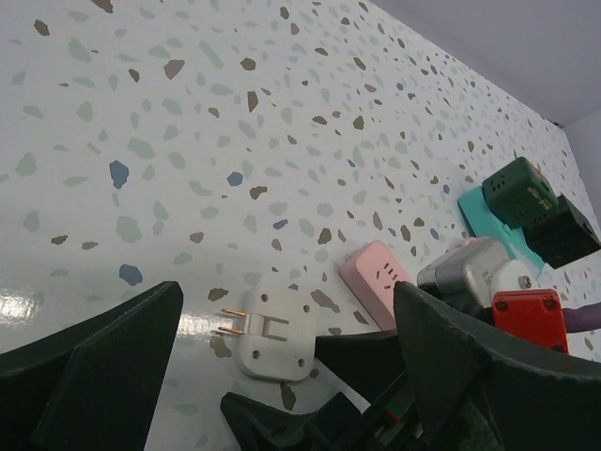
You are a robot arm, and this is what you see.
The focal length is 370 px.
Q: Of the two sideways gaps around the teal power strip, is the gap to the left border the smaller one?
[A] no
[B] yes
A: A
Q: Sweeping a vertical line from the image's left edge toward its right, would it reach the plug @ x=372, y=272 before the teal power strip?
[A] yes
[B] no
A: A
